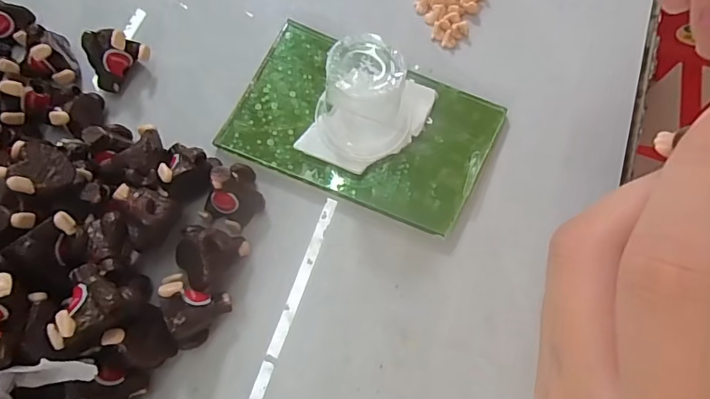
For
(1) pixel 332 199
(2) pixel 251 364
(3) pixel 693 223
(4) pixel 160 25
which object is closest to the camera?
(3) pixel 693 223

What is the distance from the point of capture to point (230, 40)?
0.717ft

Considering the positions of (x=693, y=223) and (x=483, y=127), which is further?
(x=483, y=127)

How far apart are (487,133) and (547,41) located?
6.3 centimetres

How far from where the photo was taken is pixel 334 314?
0.178m

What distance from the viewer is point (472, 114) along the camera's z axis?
20.2 cm

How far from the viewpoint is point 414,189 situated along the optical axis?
18.8 centimetres

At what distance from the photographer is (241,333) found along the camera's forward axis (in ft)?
0.568

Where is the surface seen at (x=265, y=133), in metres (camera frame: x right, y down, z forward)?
(-0.037, -0.027, 0.196)

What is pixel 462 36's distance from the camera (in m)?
0.219

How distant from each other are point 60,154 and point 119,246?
0.040 meters

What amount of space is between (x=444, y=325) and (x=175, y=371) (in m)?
0.098

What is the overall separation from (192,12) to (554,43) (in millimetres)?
171

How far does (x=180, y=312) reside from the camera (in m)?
0.158

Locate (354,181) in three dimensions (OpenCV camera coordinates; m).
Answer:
(0.000, -0.007, 0.188)

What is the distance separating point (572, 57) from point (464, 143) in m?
0.073

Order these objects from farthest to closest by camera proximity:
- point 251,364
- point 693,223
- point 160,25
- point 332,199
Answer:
point 160,25 → point 332,199 → point 251,364 → point 693,223

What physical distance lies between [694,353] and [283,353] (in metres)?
0.129

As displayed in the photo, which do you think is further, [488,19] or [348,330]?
[488,19]

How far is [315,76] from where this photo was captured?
20.6 centimetres

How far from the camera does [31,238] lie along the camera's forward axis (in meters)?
0.146

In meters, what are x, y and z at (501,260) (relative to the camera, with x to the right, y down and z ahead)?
(0.057, 0.024, 0.183)

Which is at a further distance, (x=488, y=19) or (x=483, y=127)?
(x=488, y=19)
